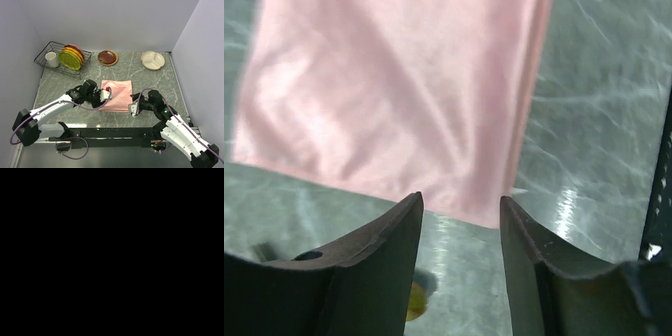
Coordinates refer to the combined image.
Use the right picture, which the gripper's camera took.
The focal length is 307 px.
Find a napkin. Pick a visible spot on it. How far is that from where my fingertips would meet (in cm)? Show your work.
Where the fingertips would meet: pixel (460, 202), depth ≈ 14.9 cm
Napkin: pixel (396, 86), depth ≈ 27.2 cm
Forward = object depth − fingertip depth = 27.2 − 14.9 = 12.3 cm
Right of the fingertips ≈ -6.2 cm
Down from the fingertips ≈ -8.9 cm
Total distance = √(forward² + right² + down²) = √(12.3² + (-6.2)² + (-8.9)²) = 16.4 cm
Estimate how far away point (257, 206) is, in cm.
29.3
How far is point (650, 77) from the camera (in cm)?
25.1
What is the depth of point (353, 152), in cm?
28.0
